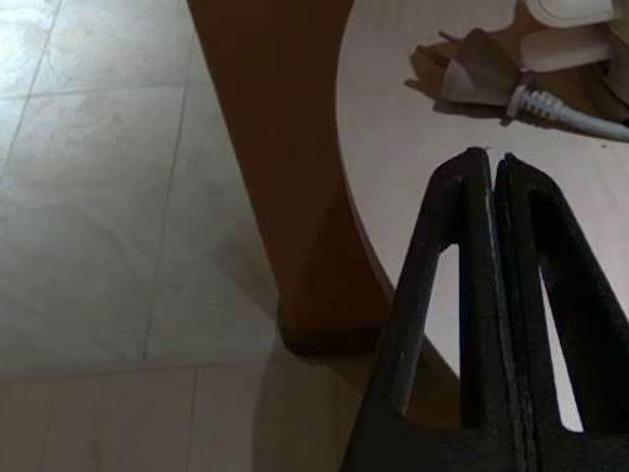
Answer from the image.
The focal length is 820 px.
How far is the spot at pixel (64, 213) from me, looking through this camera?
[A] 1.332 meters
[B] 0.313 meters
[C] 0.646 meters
[A] 1.332 meters
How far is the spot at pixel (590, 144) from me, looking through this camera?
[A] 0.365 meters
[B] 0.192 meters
[A] 0.365 meters
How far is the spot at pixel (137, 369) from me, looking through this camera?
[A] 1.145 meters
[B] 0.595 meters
[A] 1.145 meters
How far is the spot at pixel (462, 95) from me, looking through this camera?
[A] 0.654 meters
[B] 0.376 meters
[B] 0.376 meters
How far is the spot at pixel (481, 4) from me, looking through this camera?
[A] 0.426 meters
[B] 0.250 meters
[A] 0.426 meters
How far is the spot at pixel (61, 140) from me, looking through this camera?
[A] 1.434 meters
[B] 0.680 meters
[A] 1.434 meters
